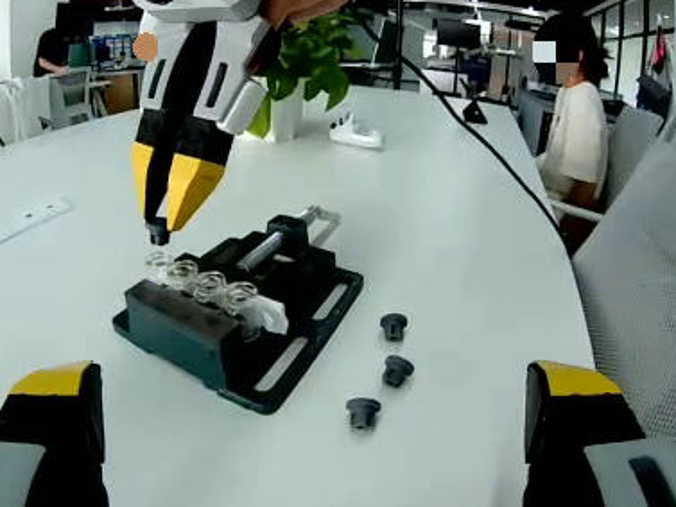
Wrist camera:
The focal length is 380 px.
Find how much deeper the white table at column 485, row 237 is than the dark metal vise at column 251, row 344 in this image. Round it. 20 cm.
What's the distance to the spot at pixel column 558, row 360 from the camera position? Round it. 24 cm.
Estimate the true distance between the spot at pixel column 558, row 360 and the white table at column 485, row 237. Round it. 20 cm.
